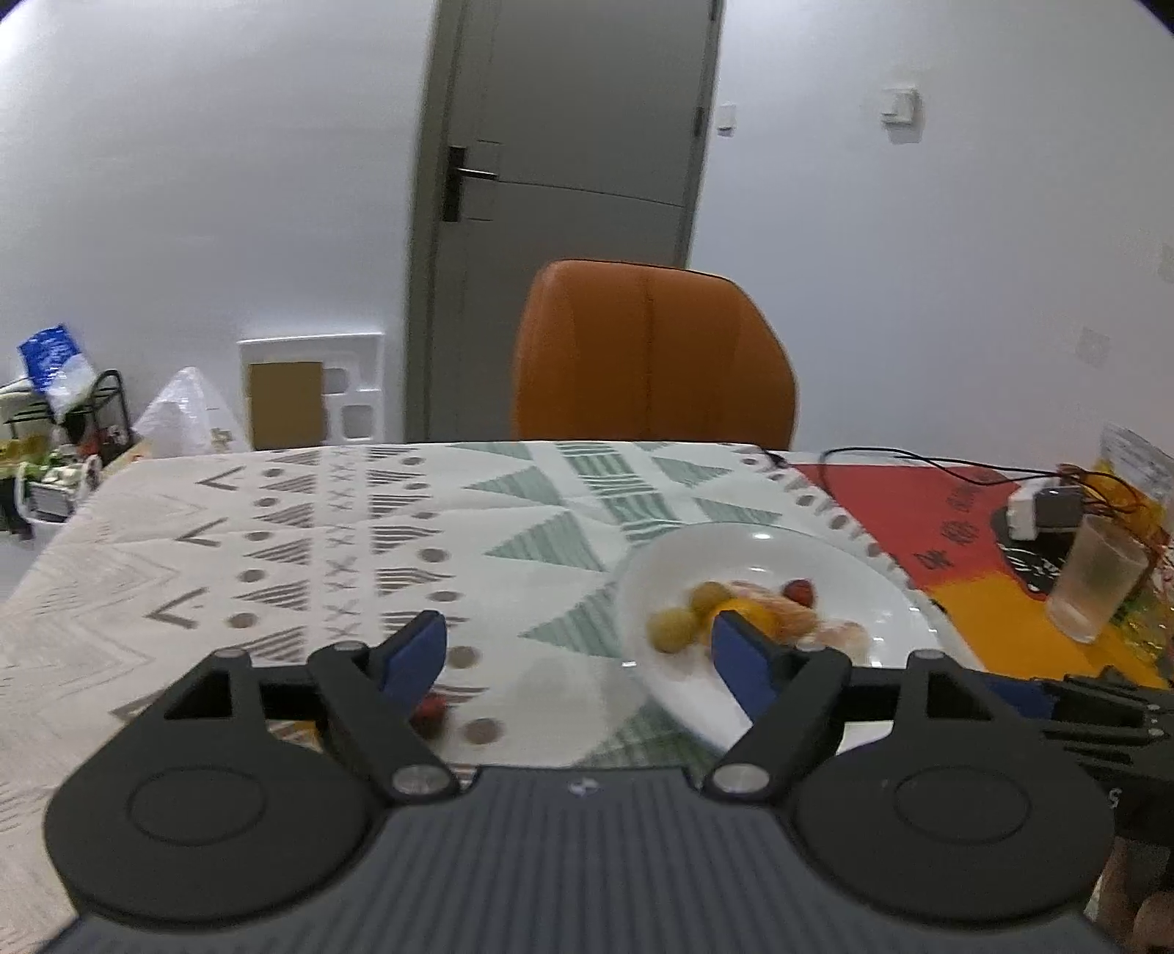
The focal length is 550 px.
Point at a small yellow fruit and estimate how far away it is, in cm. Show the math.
Position in the image: (670, 627)
Edges: (672, 607), (672, 652)
Span in pixels = 652 - 607 = 45 px
Real span ≈ 2.6 cm
Distance from the camera = focal length * real span / span in pixels = 550 * 2.6 / 45 = 31.8 cm
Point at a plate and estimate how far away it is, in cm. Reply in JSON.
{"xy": [658, 577], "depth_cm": 32.3}
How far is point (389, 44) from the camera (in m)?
1.09
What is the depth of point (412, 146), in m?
1.28
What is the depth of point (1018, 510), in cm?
48.3
